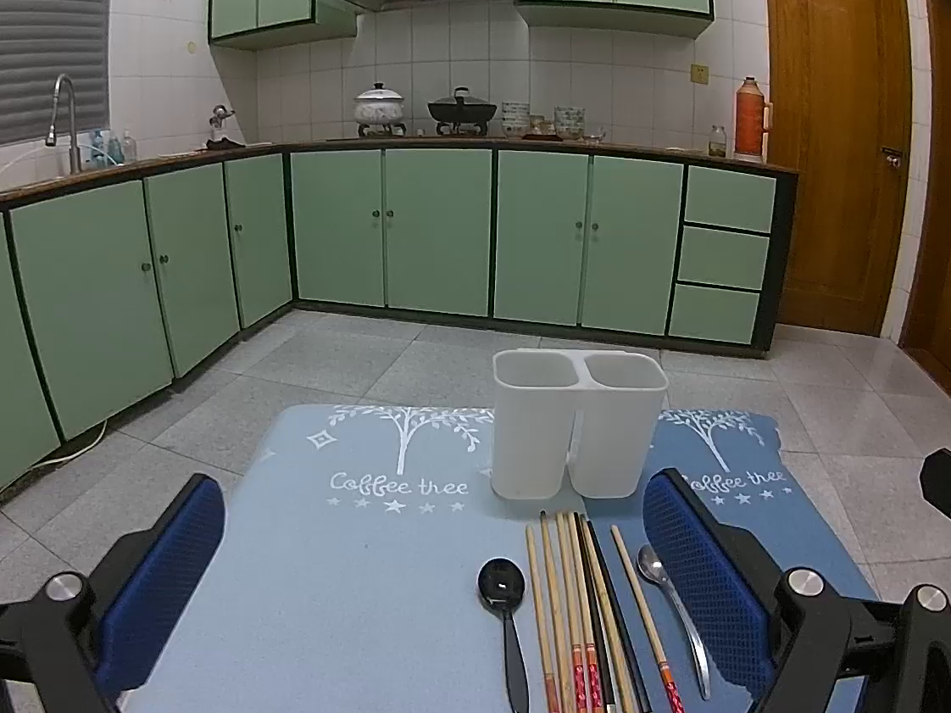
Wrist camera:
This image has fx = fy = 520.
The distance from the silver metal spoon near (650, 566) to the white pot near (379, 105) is 87.0 in.
